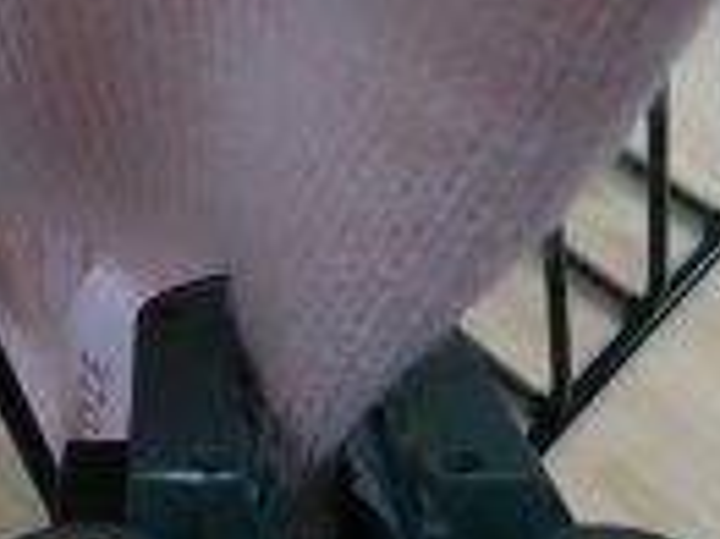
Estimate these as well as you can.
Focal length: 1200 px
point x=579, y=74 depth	0.066 m
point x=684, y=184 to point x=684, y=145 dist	0.011 m
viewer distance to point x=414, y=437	0.082 m
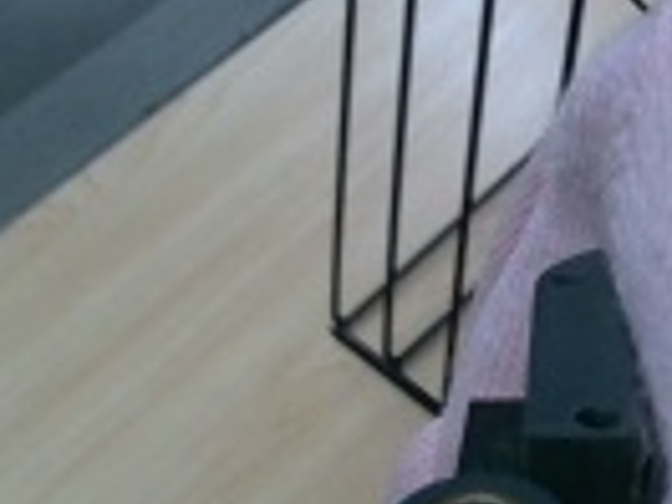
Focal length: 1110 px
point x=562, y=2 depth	0.496 m
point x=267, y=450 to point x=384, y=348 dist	0.053 m
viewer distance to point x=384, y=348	0.392 m
